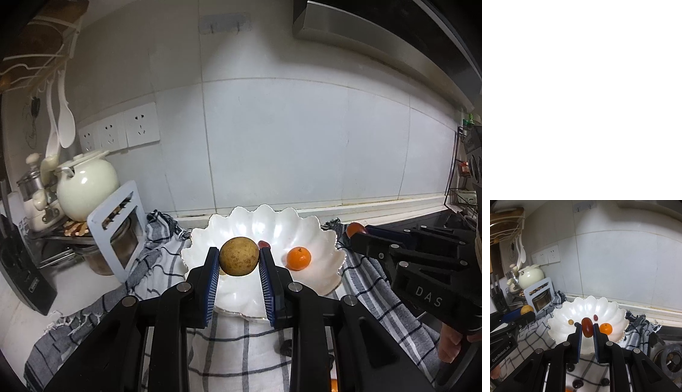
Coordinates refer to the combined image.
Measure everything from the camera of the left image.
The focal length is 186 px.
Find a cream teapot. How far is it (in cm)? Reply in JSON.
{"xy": [87, 187], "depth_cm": 26.4}
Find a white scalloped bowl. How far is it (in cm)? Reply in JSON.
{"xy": [319, 235], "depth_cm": 34.8}
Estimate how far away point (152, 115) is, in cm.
33.8
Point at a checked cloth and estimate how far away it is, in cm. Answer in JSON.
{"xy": [235, 356], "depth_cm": 19.2}
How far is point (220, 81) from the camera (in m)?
0.317
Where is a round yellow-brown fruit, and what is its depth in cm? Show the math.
Position in the image: (239, 255)
Edges: (239, 236), (239, 276)
Apparent span = 276 - 236 = 40 px
Physical span ≈ 2.5 cm
Depth = focal length × physical span / apparent span = 186 × 2.5 / 40 = 11.6 cm
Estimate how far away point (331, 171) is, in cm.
41.2
